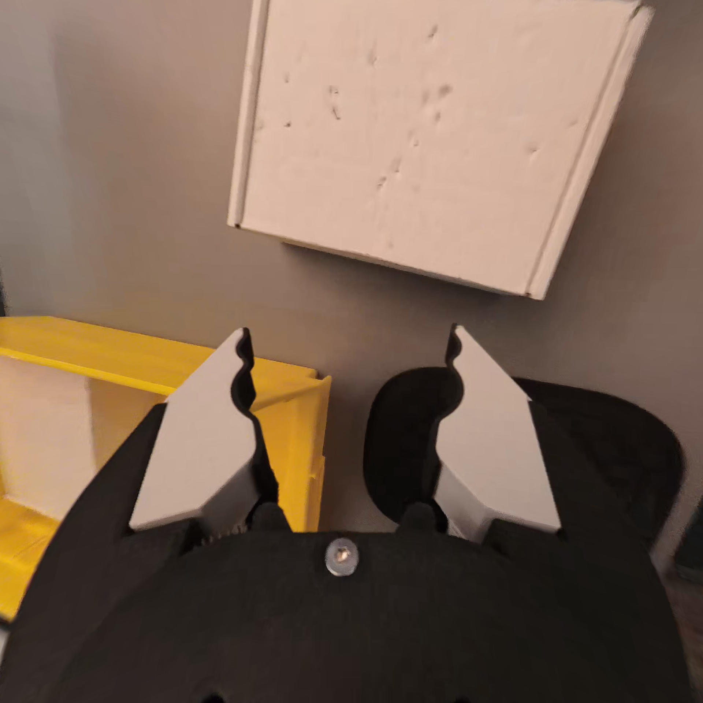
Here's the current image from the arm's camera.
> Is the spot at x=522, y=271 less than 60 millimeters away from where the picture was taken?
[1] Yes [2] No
[2]
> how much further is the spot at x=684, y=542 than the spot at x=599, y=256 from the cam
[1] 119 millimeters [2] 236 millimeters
[1]
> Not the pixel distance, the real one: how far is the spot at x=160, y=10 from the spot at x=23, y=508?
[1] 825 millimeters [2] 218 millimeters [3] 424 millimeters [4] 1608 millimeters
[3]
